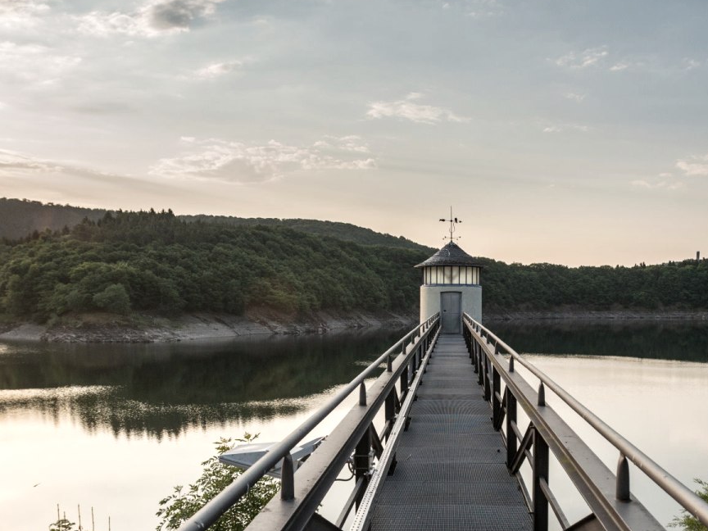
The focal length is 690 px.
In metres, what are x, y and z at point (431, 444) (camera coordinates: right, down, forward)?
(1.04, 2.36, 8.92)

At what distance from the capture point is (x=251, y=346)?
3032 inches

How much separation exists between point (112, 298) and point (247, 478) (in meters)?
83.4

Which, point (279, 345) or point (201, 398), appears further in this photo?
point (279, 345)

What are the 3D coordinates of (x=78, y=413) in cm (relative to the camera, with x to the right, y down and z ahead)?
(-1345, 743, 3592)

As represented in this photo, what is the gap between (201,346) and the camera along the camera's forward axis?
77.5 metres

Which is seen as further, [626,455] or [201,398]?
[201,398]

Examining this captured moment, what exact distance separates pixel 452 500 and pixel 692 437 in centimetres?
2294

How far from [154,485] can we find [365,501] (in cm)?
2045

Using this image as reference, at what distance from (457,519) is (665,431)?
24.2m

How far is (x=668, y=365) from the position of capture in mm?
51500

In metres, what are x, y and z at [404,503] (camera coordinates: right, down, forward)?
(0.51, 2.30, 6.57)

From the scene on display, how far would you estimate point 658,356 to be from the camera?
197 ft

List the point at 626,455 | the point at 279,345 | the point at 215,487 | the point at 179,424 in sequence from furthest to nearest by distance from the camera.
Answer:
the point at 279,345
the point at 179,424
the point at 215,487
the point at 626,455

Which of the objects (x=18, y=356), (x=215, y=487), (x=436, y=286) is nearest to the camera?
(x=215, y=487)

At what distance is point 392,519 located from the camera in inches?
241

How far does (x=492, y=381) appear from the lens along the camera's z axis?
1163cm

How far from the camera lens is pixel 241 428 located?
31906 mm

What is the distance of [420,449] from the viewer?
8.67m

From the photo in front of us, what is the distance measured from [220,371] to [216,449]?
27.2m

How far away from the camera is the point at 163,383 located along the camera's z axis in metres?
47.2

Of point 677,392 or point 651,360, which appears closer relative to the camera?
point 677,392

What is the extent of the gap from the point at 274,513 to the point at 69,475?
24682 millimetres
